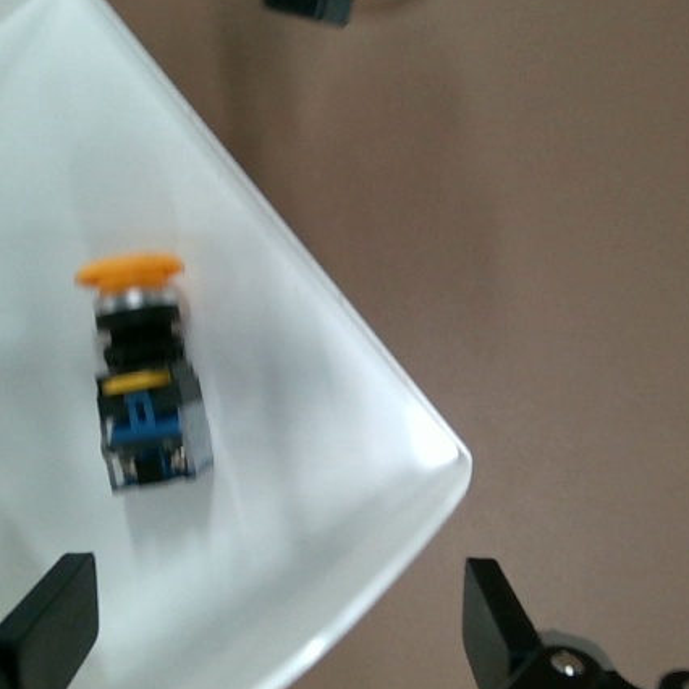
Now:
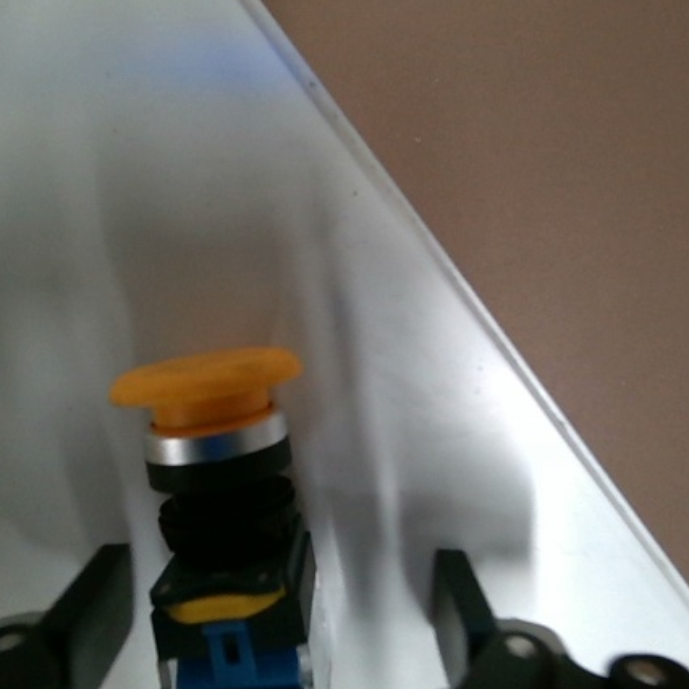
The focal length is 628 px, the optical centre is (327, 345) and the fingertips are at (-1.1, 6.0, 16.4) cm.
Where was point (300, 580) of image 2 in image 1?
[182, 378]
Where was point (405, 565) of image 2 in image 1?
[257, 406]
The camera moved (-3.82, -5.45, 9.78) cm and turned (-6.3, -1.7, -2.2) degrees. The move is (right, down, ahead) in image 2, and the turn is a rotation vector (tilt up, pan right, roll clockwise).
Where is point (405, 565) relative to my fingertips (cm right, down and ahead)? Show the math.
Match in image 1: (257, 406)
Lens distortion: small
Corrected for the turn = (257, 406) rotated by (6.3, 1.7, 2.2) degrees = (275, 334)
Parallax in y = 334 - 565 = -231 px
Pixels from centre = 334 - 345 = -11 px
Depth = (focal length * move down - pixels from centre * move ahead) / parallax = (628 * (-5.45) - (-11) * 9.78) / (-231) = (-3422.6 - (-107.58)) / (-231) = -3315.02 / (-231) = 14.4 cm
Right of the camera = (x - centre x) * depth / focal length = (405 - 327) * 14.4 / 628 = 1.8 cm
Down from the camera = (y - centre y) * depth / focal length = (565 - 345) * 14.4 / 628 = 5.0 cm
Offset = (right, down, depth) - fingertips = (1.8, 5.0, 14.4) - (-1.1, 6.0, 16.4) = (2.9, -1.0, -2.0) cm
Between the fingers? maybe
